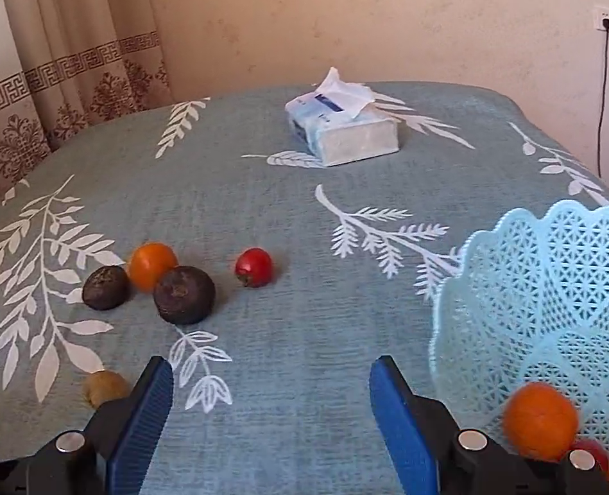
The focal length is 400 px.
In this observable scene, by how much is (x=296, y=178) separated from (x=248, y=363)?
0.220 metres

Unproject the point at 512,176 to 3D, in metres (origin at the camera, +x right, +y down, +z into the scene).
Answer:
(0.214, -0.073, 0.361)

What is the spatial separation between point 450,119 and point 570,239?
0.324m

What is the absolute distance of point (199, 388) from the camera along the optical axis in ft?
0.693

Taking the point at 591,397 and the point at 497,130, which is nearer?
the point at 591,397

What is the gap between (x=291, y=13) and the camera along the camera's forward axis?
101.9 cm

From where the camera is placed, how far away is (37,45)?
53.9cm

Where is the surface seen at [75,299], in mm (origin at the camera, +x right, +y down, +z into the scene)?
(-187, 42, 283)

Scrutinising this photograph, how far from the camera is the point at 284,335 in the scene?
238 mm

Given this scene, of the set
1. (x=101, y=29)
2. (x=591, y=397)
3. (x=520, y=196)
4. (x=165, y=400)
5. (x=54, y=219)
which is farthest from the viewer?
(x=101, y=29)

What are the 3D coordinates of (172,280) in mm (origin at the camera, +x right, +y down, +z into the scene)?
(-88, 22, 253)

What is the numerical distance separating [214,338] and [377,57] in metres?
1.088

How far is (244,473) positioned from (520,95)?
1.343 metres

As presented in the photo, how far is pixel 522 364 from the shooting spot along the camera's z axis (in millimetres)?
194

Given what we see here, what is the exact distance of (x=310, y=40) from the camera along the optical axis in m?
1.065

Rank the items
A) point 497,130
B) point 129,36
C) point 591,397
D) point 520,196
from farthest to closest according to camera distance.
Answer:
point 129,36 → point 497,130 → point 520,196 → point 591,397

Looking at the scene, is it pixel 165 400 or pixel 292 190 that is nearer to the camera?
pixel 165 400

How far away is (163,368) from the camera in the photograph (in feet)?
0.343

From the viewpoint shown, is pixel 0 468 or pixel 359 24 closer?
pixel 0 468

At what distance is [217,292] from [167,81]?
1.074 meters

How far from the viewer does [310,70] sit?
3.670 feet

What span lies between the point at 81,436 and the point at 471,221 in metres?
0.314

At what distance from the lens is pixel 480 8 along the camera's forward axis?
3.143 feet
